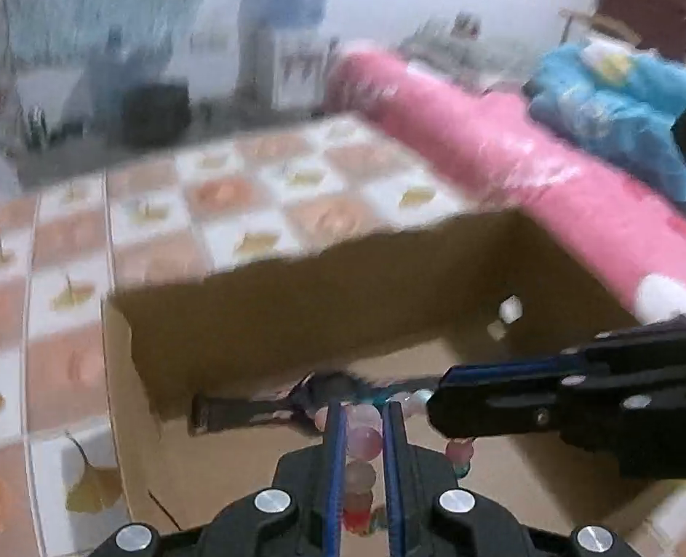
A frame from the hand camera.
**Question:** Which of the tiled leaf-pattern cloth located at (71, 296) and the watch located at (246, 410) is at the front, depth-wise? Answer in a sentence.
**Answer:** In this photo, of the tiled leaf-pattern cloth located at (71, 296) and the watch located at (246, 410), the one closer to the camera is the watch.

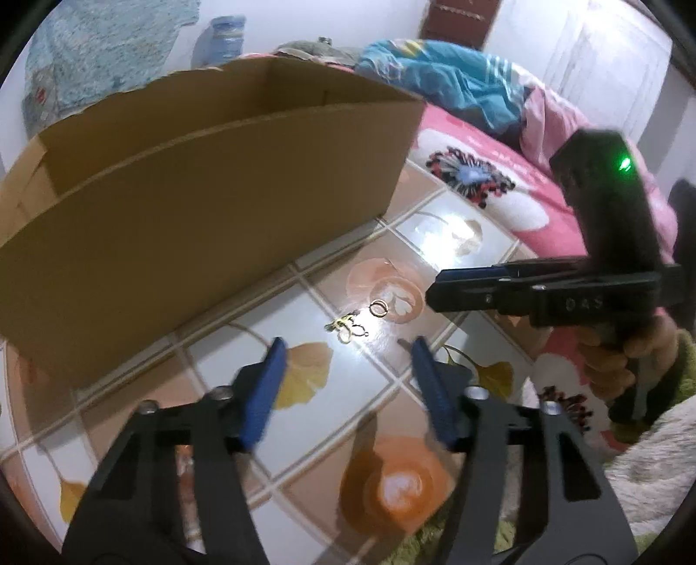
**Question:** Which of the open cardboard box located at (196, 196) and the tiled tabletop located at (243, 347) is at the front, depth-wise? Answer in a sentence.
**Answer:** In this photo, of the open cardboard box located at (196, 196) and the tiled tabletop located at (243, 347), the one closer to the camera is the open cardboard box.

